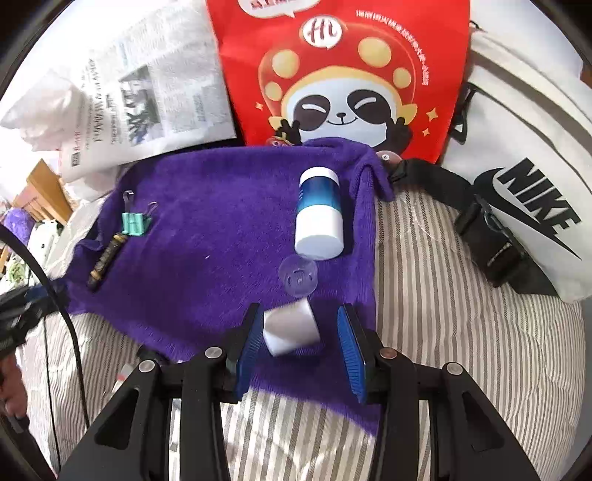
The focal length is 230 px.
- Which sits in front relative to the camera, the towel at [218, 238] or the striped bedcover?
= striped bedcover
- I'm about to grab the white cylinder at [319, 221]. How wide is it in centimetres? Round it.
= 3
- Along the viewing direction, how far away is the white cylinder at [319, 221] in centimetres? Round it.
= 16
